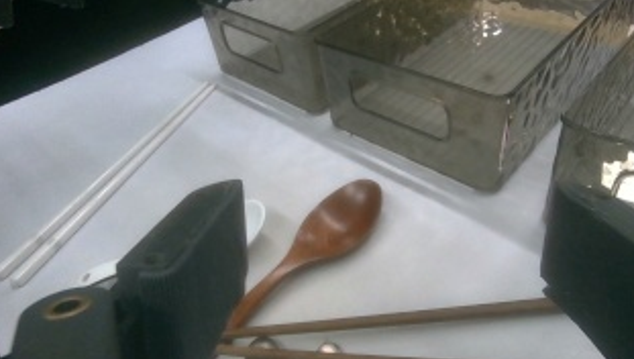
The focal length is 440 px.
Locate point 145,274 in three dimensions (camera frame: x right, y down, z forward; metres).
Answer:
(-0.025, 0.014, 0.066)

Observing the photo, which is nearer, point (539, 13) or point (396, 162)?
point (396, 162)

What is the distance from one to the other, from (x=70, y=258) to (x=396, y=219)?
0.220 meters

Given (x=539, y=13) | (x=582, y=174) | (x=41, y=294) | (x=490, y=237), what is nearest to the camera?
(x=582, y=174)

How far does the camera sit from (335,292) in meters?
0.252

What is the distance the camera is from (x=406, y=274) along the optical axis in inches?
9.93

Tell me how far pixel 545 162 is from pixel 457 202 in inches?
2.88

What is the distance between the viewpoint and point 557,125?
0.322 m

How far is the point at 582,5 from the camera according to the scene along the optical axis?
40.6cm

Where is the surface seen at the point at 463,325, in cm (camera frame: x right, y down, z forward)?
(7.6, 7.5, 22.4)

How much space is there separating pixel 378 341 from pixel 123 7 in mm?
571

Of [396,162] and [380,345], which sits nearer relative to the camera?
[380,345]

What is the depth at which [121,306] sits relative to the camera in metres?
0.069

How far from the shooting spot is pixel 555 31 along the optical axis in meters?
0.422

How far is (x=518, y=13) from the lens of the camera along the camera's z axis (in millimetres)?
447

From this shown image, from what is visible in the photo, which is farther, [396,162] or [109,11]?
[109,11]

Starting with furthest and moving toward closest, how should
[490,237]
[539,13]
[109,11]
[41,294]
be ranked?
[109,11] → [539,13] → [41,294] → [490,237]

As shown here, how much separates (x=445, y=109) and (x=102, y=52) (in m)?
0.519

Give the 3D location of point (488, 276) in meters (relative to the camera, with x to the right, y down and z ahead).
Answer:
(0.096, 0.054, 0.241)

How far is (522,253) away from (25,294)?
30.7cm

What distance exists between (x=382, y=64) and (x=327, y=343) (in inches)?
6.72

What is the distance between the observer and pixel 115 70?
51.5cm

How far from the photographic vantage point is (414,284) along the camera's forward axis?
24.6 cm
